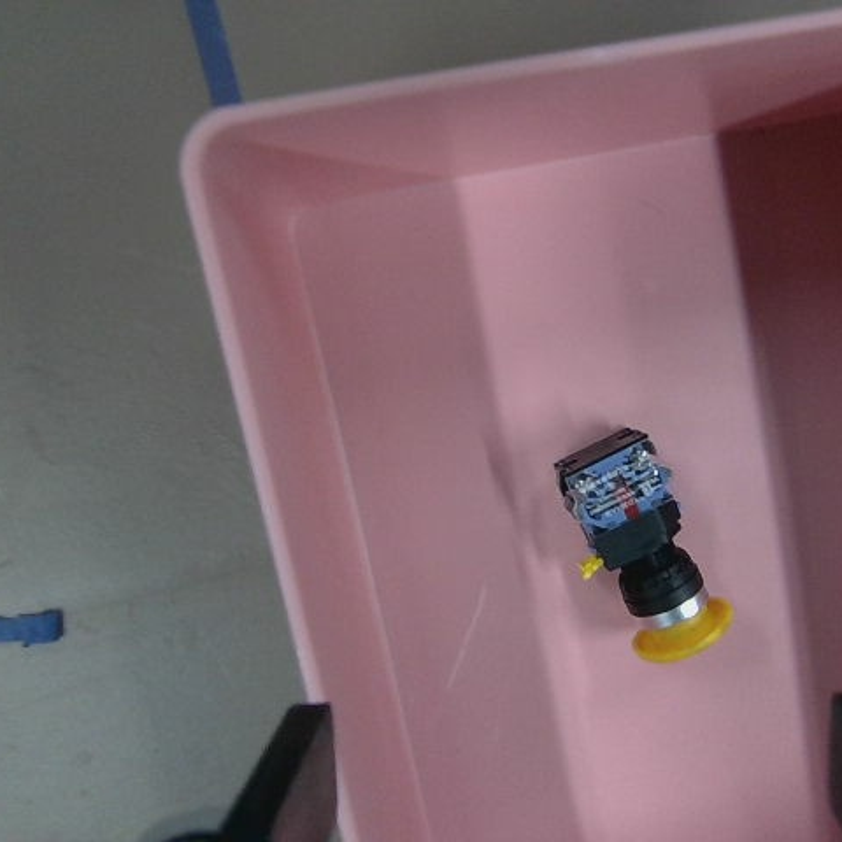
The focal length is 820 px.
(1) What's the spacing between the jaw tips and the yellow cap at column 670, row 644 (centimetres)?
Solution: Around 13.2cm to the yellow cap at column 670, row 644.
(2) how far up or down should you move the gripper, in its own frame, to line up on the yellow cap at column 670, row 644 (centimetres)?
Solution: You'd move 3.2cm down.
